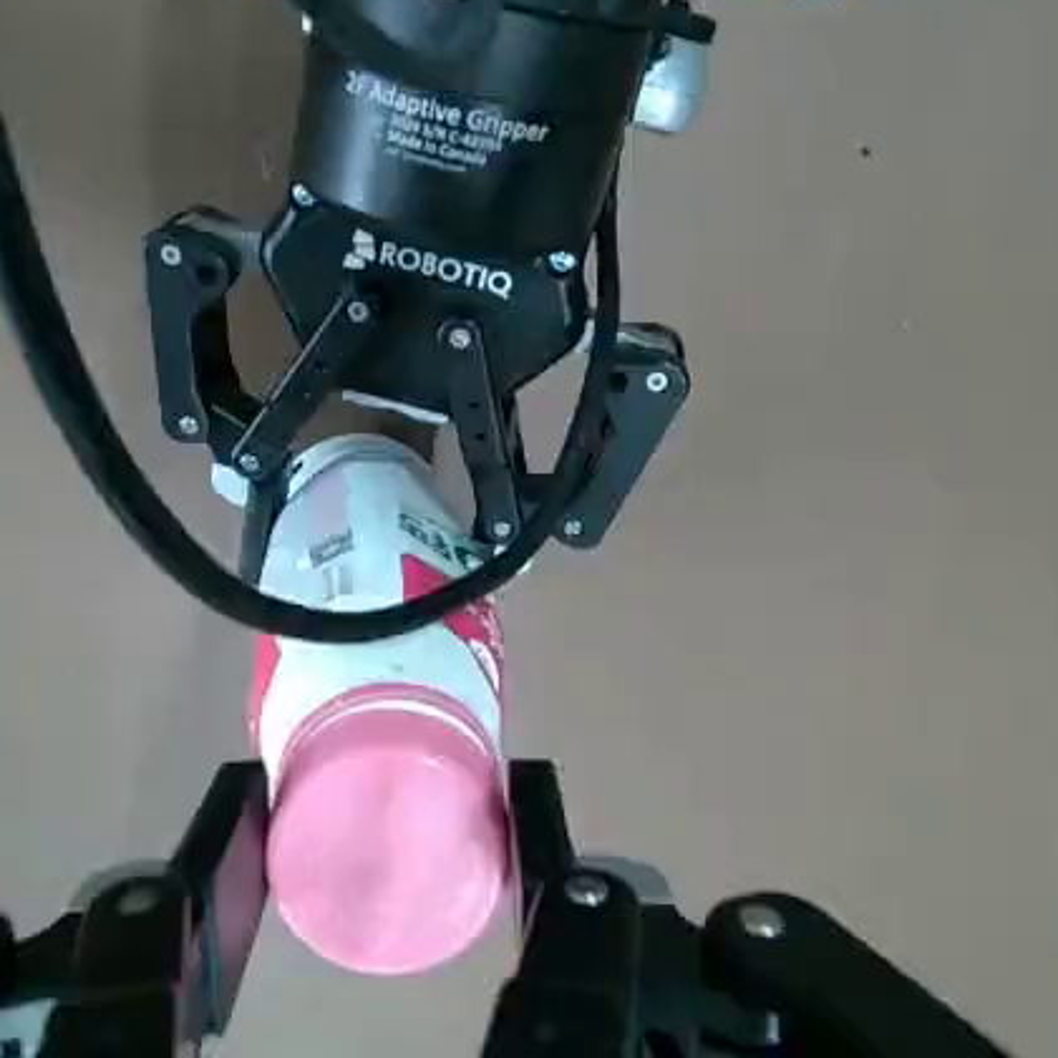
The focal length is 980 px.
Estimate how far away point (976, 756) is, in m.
0.429
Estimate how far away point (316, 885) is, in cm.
13.6
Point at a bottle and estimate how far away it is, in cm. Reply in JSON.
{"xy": [379, 731], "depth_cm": 14.0}
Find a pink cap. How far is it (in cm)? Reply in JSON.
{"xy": [389, 862], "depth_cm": 13.7}
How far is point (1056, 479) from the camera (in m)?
0.413
